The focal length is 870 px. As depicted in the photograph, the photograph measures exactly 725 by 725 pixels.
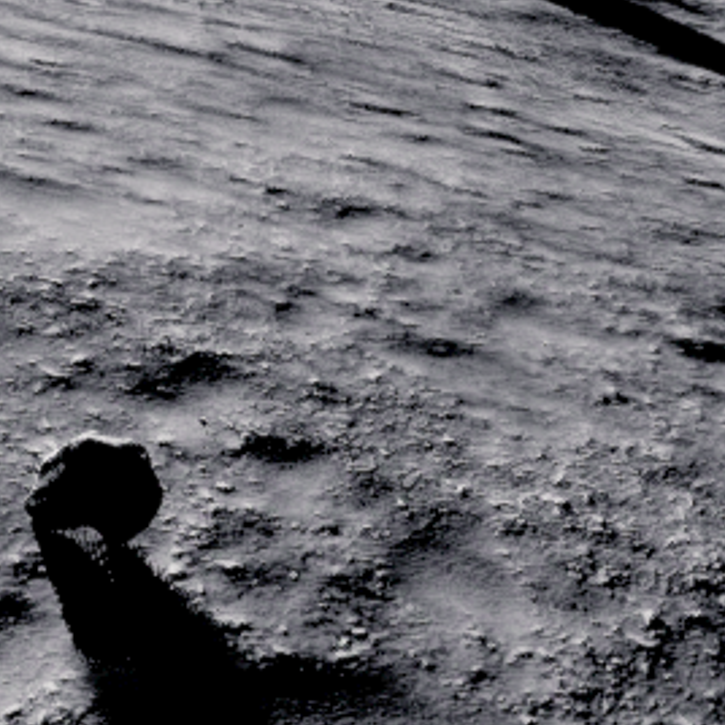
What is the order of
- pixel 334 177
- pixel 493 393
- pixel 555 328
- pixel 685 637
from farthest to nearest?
pixel 334 177 > pixel 555 328 > pixel 493 393 > pixel 685 637

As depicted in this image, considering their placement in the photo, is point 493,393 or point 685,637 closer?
point 685,637

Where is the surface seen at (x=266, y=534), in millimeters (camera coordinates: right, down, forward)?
(-591, 1043, 5098)

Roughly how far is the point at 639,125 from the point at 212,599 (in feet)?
55.6

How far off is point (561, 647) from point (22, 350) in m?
3.99

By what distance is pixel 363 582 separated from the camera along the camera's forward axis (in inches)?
198

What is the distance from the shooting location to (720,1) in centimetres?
4496

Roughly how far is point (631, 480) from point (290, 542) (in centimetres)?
310

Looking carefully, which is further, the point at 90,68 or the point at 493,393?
the point at 90,68

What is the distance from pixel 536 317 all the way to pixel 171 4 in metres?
11.9

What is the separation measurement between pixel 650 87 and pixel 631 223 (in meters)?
13.1

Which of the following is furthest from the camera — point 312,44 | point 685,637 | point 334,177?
point 312,44

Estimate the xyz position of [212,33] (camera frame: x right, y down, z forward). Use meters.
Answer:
(-2.74, -5.77, 15.71)

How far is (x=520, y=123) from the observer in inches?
634

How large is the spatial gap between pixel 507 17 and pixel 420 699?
2718 cm

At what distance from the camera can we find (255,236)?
8609 millimetres

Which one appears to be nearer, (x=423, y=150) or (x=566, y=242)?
(x=566, y=242)

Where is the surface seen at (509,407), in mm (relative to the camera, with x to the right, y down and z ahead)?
(1179, 395, 7303)

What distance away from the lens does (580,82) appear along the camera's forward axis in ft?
70.7

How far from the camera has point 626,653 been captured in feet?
17.3

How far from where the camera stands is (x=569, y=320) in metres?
9.18

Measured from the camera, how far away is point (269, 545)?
503 centimetres

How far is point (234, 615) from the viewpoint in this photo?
175 inches
